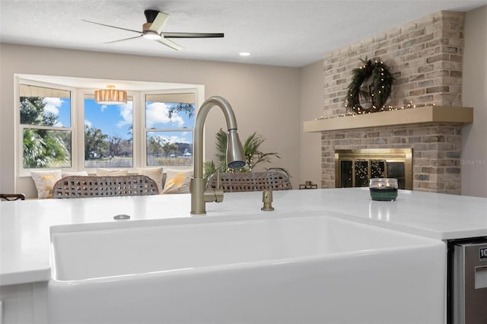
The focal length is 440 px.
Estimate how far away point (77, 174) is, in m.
6.359
